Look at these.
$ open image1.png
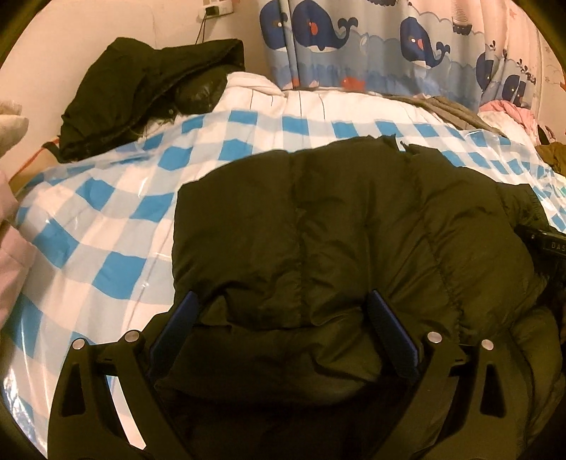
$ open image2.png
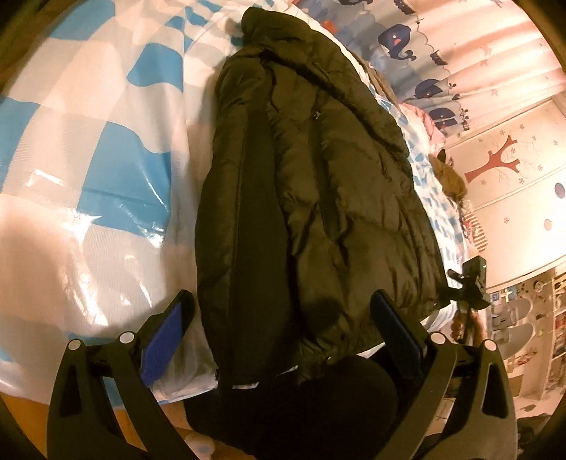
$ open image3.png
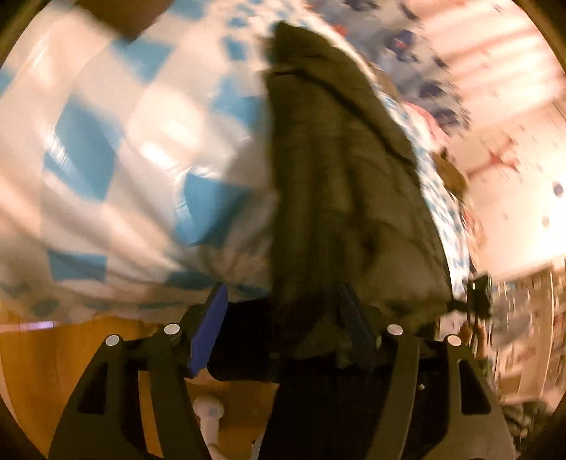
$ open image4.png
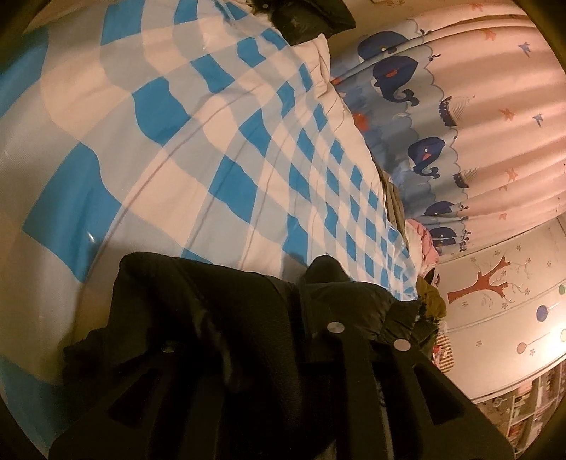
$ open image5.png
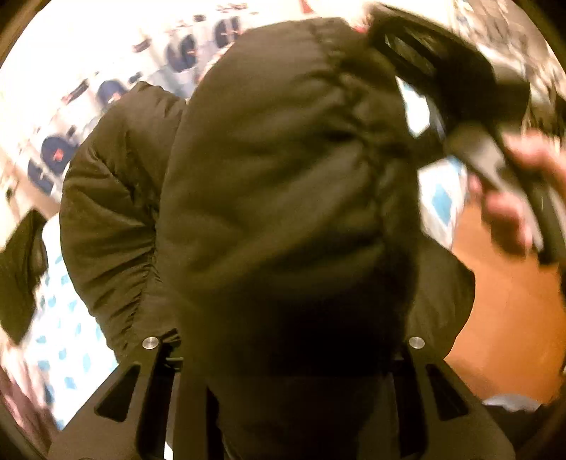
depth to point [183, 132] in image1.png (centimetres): 36.7
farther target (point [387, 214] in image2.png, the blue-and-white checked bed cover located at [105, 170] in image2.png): point [387, 214] in image2.png
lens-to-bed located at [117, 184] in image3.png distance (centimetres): 9.8
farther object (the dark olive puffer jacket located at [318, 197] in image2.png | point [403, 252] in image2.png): point [403, 252] in image2.png
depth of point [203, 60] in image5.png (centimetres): 97.1
